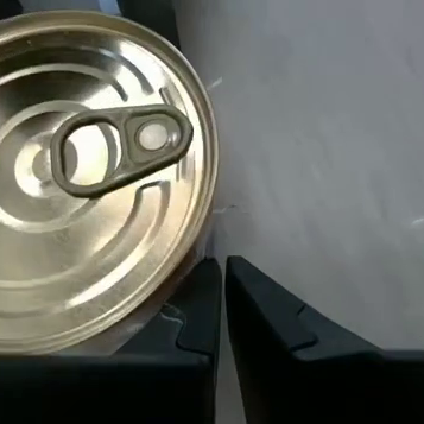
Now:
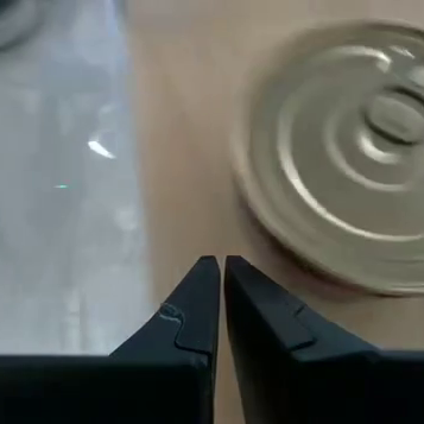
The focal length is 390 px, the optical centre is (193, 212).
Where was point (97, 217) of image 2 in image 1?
out of view
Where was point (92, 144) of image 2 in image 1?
out of view
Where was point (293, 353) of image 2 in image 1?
on the gripper
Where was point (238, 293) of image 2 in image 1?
on the gripper
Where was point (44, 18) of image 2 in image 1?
out of view
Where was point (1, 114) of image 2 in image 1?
out of view
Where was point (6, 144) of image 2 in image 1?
out of view
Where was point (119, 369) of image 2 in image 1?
on the gripper
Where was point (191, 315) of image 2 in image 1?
on the gripper
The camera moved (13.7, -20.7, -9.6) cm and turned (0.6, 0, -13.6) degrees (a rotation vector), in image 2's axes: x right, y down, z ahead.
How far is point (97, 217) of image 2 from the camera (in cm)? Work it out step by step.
Match in image 1: out of view, so can't triangulate
Estimated depth ≈ 31.1 cm
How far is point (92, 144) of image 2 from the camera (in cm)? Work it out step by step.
Match in image 1: out of view, so can't triangulate
Estimated depth ≈ 33.7 cm
